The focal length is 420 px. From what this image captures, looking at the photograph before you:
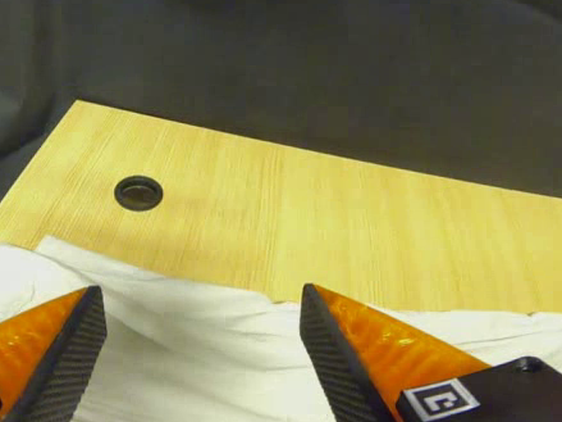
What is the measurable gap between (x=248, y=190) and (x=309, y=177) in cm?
7.2

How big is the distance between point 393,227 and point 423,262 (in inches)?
2.07

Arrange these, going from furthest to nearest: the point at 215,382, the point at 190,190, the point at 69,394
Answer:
the point at 190,190 → the point at 215,382 → the point at 69,394

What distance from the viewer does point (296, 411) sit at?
0.865ft

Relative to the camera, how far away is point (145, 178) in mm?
359

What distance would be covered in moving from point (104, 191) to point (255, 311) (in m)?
0.174

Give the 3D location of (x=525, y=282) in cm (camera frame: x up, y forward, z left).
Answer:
(-11.0, 41.3, -28.6)

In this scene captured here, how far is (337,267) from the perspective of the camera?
366mm

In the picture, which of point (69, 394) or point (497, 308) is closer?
point (69, 394)

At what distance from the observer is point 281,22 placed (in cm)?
28.7

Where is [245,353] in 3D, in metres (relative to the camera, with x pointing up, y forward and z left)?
(-0.119, 0.285, 0.021)

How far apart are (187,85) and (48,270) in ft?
0.713

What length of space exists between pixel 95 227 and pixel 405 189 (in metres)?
0.333

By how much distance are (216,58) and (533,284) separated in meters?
0.447

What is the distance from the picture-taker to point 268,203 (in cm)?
39.1

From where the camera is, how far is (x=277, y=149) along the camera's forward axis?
44.2cm

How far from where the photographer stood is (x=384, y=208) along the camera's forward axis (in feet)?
1.419

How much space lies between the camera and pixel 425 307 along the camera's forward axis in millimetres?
360

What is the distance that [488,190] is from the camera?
507mm

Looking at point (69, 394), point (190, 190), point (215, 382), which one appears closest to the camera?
point (69, 394)

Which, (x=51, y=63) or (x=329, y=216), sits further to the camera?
(x=329, y=216)

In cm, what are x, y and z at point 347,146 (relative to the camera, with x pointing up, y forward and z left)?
(7.4, 42.7, -7.2)

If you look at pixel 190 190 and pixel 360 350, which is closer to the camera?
pixel 360 350
